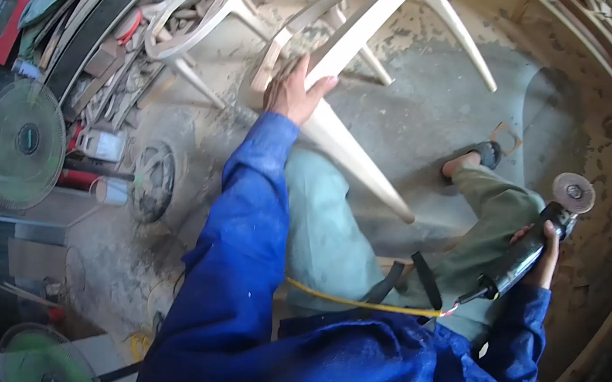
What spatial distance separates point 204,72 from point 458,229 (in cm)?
152.2

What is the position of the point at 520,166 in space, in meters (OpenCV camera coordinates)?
(0.798, -0.102, 0.766)

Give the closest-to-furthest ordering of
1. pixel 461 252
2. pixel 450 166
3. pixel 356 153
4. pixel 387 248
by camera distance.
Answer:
pixel 461 252 → pixel 356 153 → pixel 450 166 → pixel 387 248

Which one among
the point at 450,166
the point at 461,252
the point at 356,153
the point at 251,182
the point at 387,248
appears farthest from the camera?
the point at 387,248

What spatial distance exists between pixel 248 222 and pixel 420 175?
2.461ft

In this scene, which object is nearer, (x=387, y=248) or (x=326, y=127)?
(x=326, y=127)

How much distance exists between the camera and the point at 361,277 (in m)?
0.46

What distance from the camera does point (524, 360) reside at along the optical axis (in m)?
0.26

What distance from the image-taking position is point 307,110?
38.9 cm

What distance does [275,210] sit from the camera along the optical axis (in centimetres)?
38.7

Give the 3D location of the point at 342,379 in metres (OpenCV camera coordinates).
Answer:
(0.024, 0.151, 0.175)

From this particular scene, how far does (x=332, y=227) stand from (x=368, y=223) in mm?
520

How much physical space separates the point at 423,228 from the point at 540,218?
52.9cm

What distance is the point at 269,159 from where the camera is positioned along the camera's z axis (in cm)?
36.4

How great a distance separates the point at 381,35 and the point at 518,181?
852mm

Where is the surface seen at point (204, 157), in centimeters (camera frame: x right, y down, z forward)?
(-49.9, -16.2, 123.9)

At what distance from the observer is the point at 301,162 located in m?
0.52

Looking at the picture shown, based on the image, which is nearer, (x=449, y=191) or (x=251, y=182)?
(x=251, y=182)

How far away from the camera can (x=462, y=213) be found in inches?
32.93

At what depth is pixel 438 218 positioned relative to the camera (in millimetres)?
864

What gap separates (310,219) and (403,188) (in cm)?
57.4

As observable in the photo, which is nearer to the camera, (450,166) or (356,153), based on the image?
(356,153)

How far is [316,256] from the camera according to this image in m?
0.46
